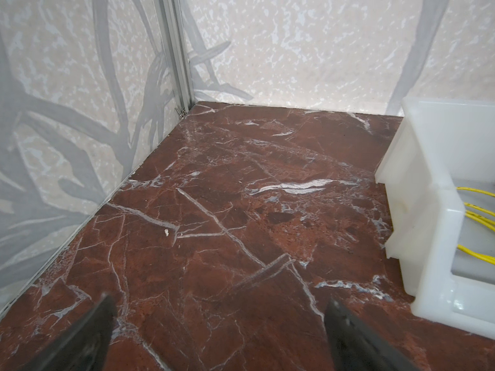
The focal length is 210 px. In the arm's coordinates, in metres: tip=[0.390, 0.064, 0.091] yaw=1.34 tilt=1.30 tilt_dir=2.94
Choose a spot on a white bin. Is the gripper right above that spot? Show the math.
White bin: pixel (458, 142)
Where the gripper would land: (227, 361)
Gap right in the image ≈ 0.239 m
Gap up in the image ≈ 0.151 m
Image right, in the arm's axes = (cos(yaw), sin(yaw)) = (cos(1.34), sin(1.34)) = (0.229, 0.973)
Image up, in the arm's axes = (-sin(yaw), cos(yaw)) = (-0.973, 0.229)
Move = gap right × image right + gap up × image up = 0.239 × (0.229, 0.973) + 0.151 × (-0.973, 0.229) = (-0.092, 0.267) m
Goal = tip + move = (0.390, 0.064) + (-0.092, 0.267) = (0.298, 0.331) m
Distance to move = √((-0.092)² + 0.267²) = 0.282 m
Lined up (within 0.02 m)? 0.282 ≥ 0.02, so no
